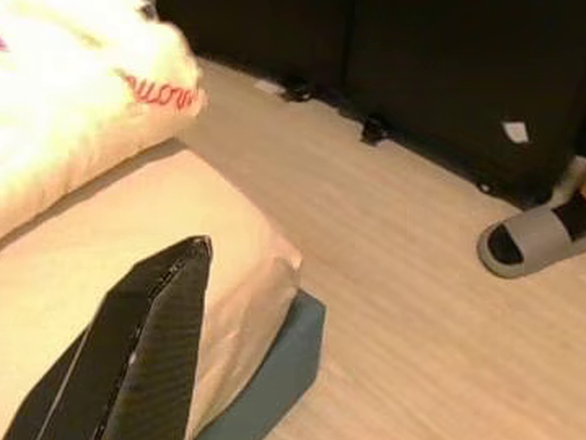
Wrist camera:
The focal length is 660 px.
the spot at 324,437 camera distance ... 93 cm
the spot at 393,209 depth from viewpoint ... 123 cm
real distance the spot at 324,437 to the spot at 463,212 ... 51 cm
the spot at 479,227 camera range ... 120 cm
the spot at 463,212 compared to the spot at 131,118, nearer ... the spot at 131,118
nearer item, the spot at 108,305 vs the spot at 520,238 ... the spot at 108,305
